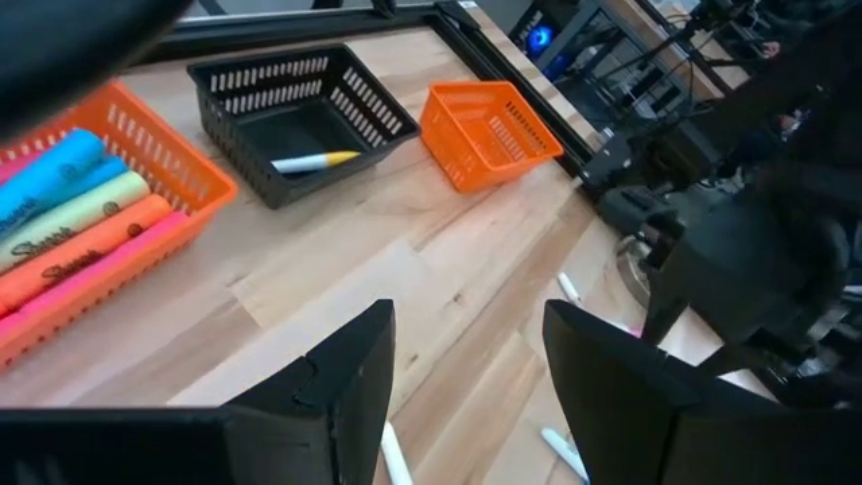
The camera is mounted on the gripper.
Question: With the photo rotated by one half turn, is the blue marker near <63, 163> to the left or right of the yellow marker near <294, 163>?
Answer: right

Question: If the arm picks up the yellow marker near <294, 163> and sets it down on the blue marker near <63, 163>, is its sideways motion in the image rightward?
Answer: no

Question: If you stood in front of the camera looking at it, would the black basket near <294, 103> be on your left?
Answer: no

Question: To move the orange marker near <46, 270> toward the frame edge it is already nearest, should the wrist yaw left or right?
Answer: right

